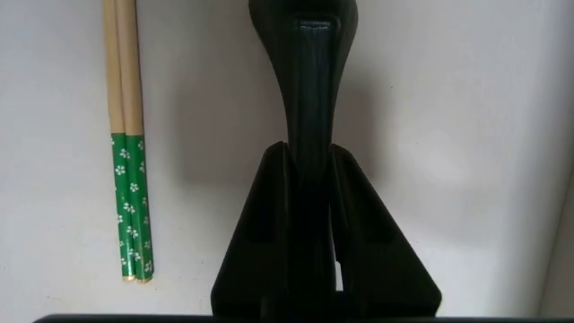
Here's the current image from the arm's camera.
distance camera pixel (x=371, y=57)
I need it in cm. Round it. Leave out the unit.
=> 14
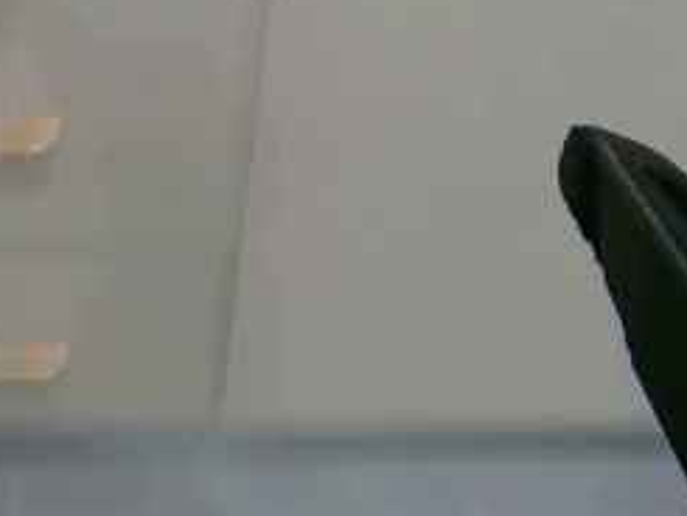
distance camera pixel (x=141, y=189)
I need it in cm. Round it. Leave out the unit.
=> 65
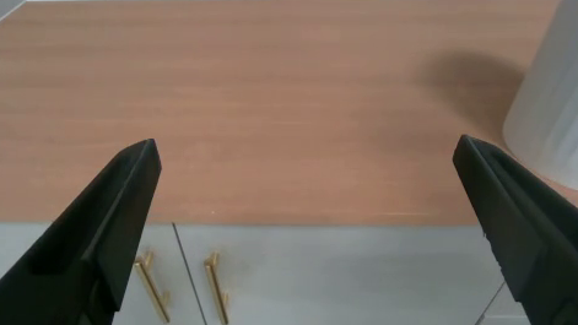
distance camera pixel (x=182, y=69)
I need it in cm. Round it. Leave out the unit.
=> 59
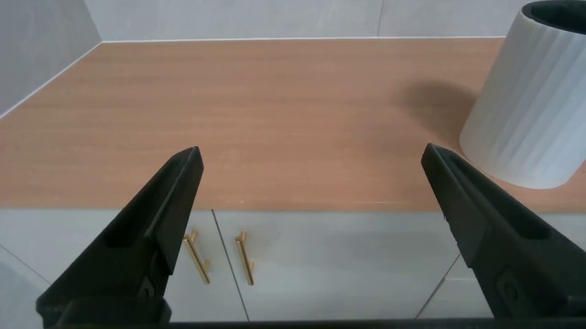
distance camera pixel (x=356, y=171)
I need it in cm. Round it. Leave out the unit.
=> 42
